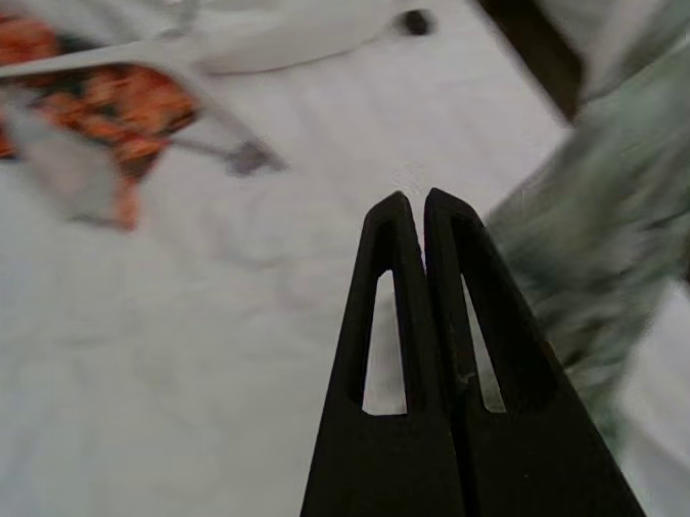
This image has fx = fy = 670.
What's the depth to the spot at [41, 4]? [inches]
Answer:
37.7 inches.
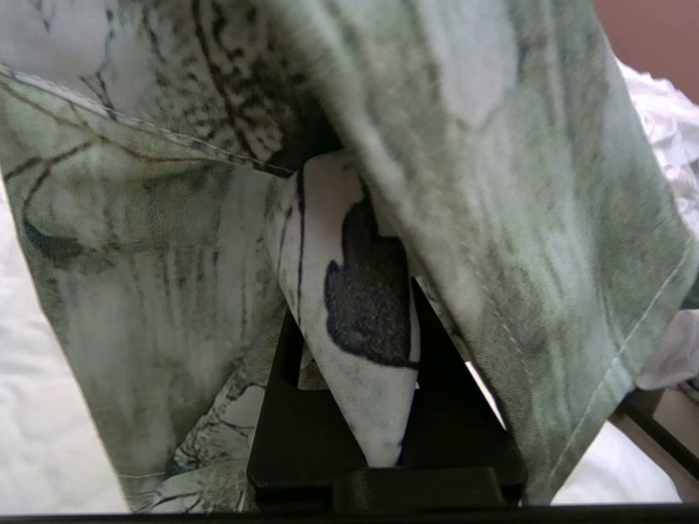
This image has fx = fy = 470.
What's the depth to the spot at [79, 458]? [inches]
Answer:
15.1 inches.
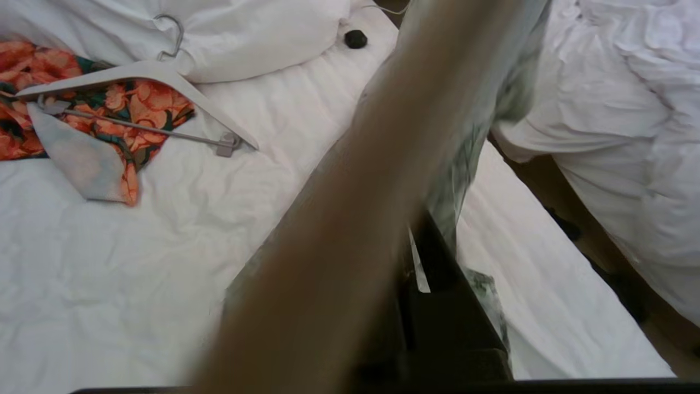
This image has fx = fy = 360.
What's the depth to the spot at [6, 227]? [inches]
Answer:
21.1 inches.
